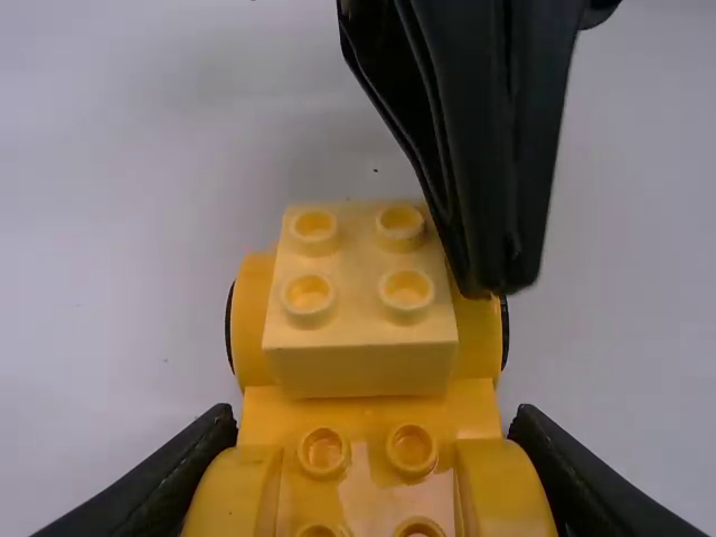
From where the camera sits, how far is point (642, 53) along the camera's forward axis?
0.204 m

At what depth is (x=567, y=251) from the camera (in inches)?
5.25

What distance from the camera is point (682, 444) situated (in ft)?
0.323

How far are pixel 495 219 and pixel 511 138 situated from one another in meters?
0.012

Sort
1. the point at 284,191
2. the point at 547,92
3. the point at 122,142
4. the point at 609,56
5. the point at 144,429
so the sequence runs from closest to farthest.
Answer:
the point at 547,92 → the point at 144,429 → the point at 284,191 → the point at 122,142 → the point at 609,56

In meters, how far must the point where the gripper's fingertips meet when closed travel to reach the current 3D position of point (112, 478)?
0.059

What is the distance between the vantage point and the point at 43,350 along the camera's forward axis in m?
0.117

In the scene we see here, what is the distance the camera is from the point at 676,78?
18.9cm

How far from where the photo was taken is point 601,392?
106 mm

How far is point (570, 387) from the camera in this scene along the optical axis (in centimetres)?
10.7

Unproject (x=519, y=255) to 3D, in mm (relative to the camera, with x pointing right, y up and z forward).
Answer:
(23, 3, 66)

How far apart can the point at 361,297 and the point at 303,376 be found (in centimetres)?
1.8

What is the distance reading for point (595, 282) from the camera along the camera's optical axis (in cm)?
12.6

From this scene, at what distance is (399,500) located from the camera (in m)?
0.075

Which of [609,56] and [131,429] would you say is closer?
[131,429]

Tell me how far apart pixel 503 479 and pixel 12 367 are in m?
0.125

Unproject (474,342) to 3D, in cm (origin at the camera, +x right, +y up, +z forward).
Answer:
(2.2, -1.4, 8.8)

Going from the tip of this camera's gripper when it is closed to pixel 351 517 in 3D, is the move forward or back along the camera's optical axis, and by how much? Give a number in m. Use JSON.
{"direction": "back", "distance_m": 0.021}

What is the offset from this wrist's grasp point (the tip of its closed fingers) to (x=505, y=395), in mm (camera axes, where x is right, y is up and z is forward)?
(33, 4, 12)

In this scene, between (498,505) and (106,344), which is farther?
(106,344)

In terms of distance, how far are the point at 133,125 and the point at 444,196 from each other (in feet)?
0.521

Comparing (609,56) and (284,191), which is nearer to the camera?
(284,191)

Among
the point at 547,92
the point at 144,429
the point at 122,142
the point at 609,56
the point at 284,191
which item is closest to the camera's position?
the point at 547,92

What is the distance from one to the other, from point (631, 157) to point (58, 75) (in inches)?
10.00

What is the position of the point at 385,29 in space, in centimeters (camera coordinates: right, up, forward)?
(0.4, 5.5, 9.8)

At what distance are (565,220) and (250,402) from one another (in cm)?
11.1

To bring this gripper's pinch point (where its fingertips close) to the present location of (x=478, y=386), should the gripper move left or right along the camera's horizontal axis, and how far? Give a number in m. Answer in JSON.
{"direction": "right", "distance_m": 0.022}
